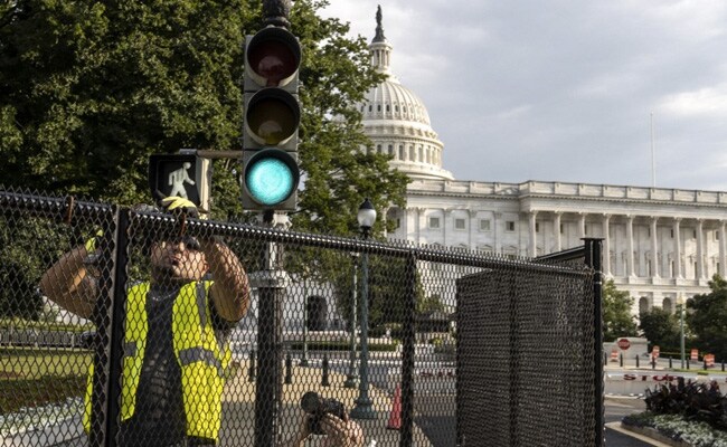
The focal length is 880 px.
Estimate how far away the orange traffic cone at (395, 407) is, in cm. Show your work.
Edge pixels: (400, 384), (391, 430)
Actual size ≈ 29.6 cm
Apparent size = √((400 - 391)² + (430 - 384)²) = 47 px
Distance from the camera = focal length × actual size / apparent size = 880 × 29.6 / 47 = 554.2 cm
